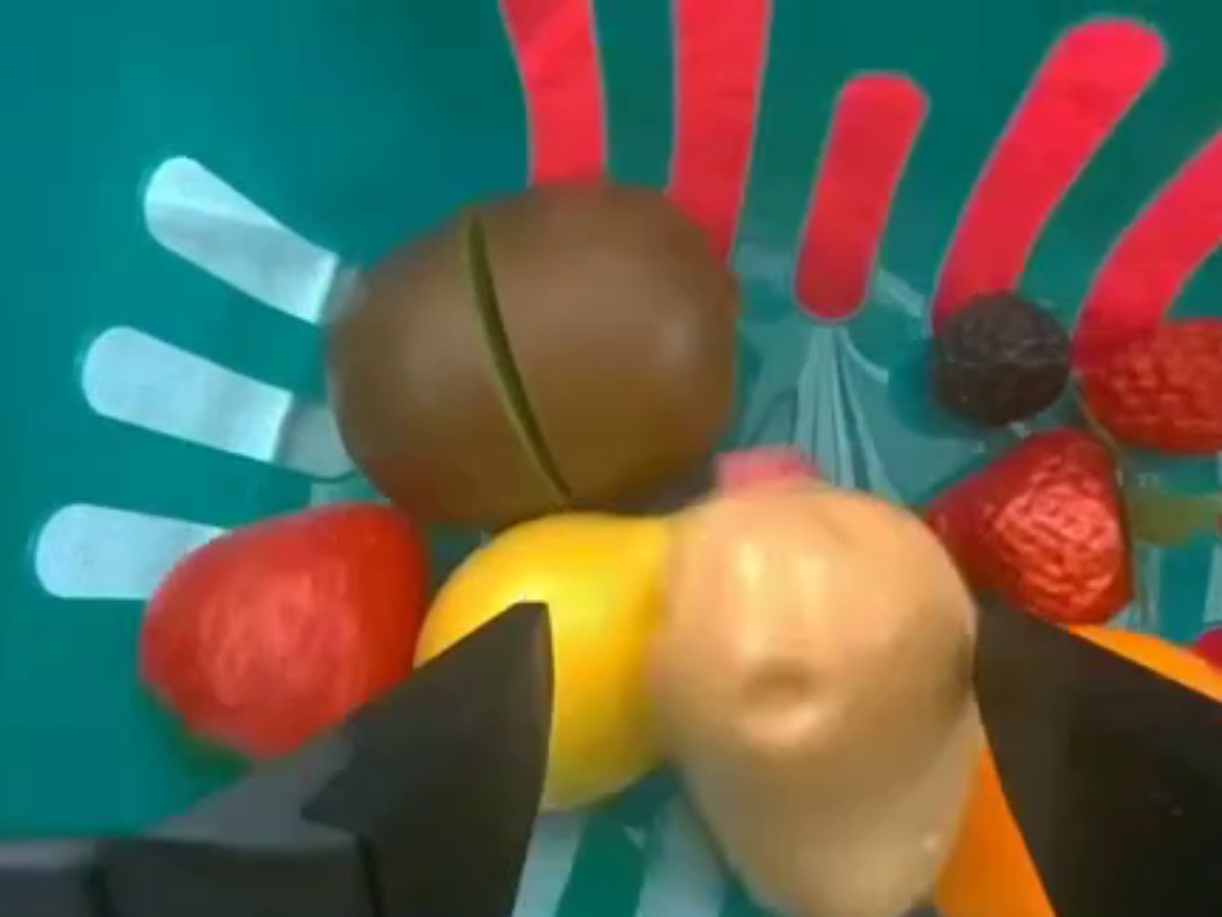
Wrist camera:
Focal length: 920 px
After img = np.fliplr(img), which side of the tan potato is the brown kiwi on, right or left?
Right
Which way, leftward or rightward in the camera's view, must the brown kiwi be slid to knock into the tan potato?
Rightward
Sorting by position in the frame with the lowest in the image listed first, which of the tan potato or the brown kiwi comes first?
The tan potato
